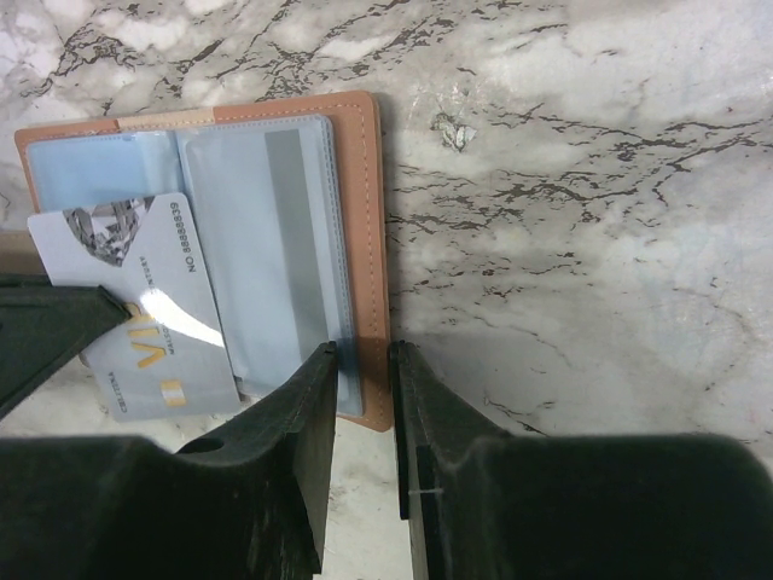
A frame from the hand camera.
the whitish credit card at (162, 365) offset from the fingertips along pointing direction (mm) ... 14
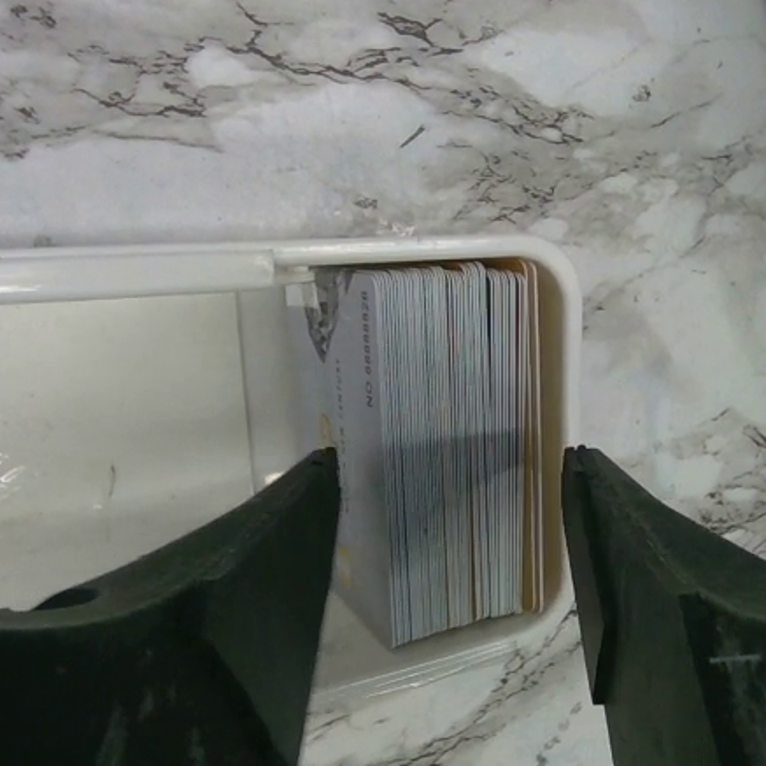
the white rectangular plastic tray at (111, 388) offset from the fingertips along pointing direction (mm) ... 26
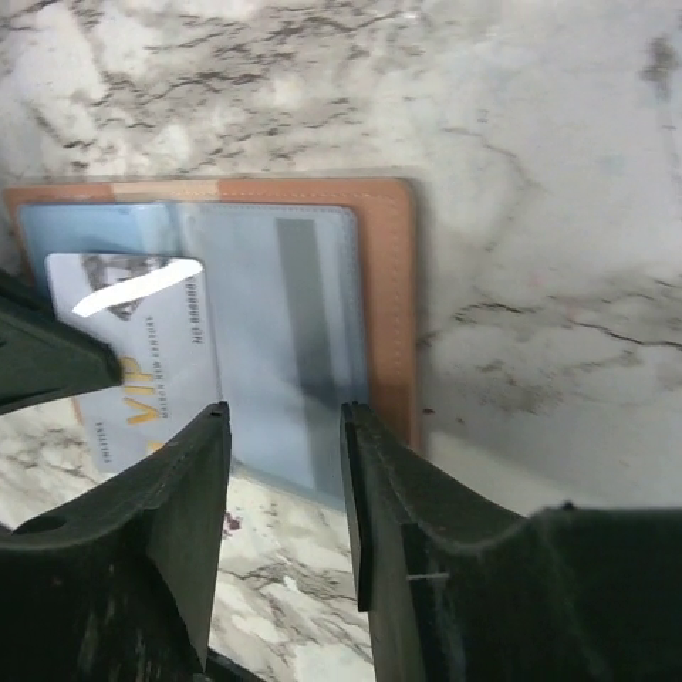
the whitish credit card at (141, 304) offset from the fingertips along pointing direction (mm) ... 45
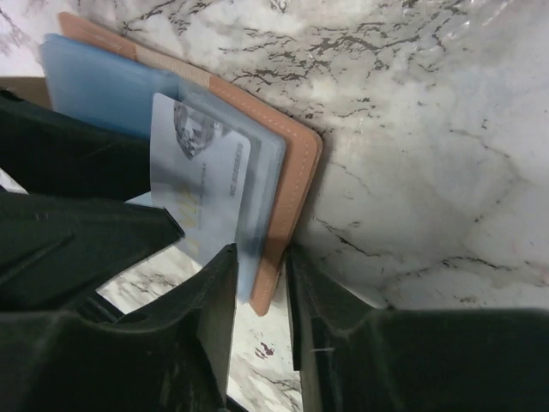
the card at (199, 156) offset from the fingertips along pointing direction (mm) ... 28
